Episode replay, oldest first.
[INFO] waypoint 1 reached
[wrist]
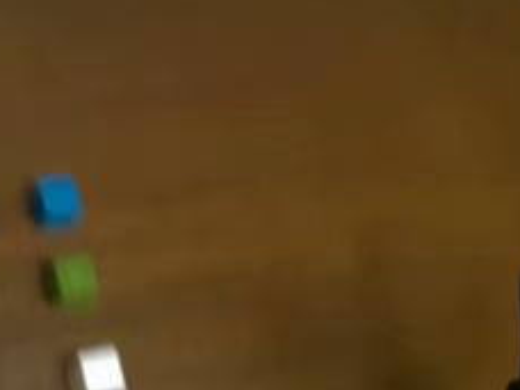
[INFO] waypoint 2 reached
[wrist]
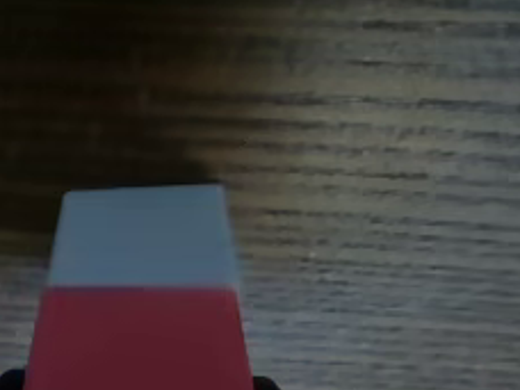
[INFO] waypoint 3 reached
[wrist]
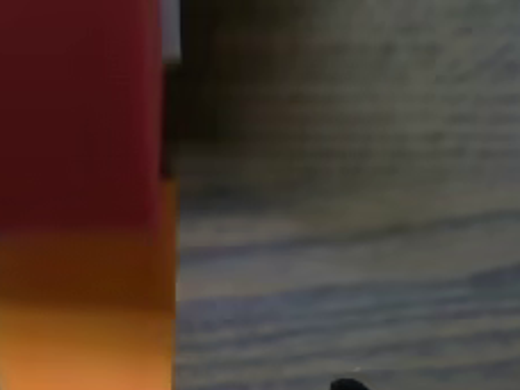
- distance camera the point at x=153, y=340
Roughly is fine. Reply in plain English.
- It's roughly 4 inches from the lens.
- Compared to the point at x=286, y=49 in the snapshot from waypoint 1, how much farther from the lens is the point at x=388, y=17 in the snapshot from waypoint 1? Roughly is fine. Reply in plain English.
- Depth difference is 5 inches.
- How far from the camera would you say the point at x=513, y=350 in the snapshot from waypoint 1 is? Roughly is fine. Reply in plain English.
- Estimated at 28 inches.
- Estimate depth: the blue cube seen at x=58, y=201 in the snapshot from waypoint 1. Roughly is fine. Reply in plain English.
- I'd estimate 20 inches.
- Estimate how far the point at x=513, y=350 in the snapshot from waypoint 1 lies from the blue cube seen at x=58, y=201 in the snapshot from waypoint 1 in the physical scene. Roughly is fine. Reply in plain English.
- roughly 17 inches
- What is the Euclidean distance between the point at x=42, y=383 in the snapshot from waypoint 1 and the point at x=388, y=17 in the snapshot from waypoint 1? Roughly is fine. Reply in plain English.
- I get 23 inches.
